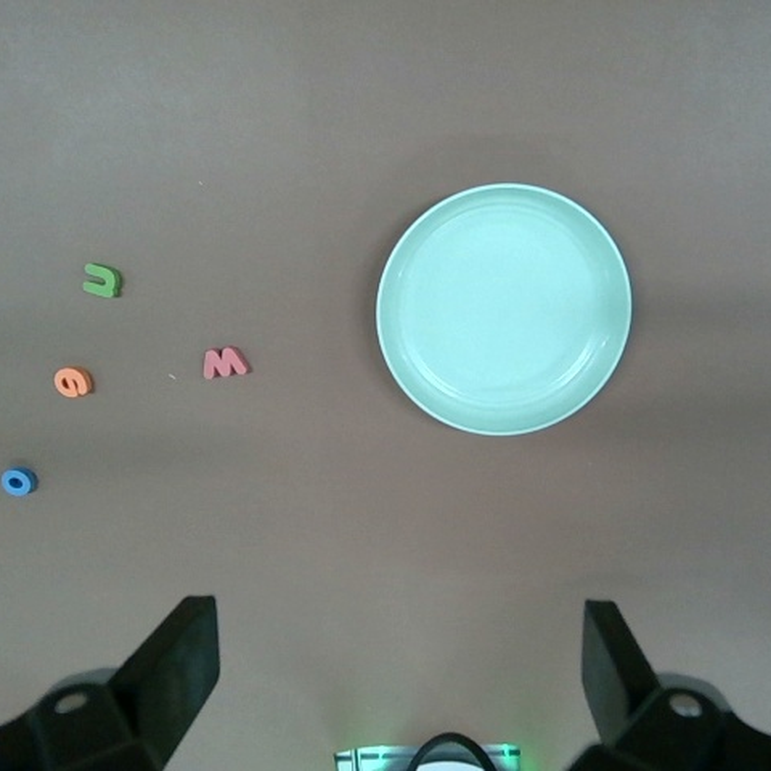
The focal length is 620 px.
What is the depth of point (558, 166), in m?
0.47
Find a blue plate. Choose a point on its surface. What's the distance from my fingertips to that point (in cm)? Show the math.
Where the fingertips would meet: at (406, 614), depth ≈ 16.4 cm
Blue plate: at (505, 304), depth ≈ 50.0 cm
Ahead = object depth − fingertip depth = 50.0 − 16.4 = 33.6 cm
Right of the fingertips ≈ 5.7 cm
Down from the fingertips ≈ -12.7 cm
Distance = √(ahead² + right² + down²) = √(33.6² + 5.7² + (-12.7)²) = 36.4 cm
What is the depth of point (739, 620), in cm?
61.1
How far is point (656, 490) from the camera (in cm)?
56.3
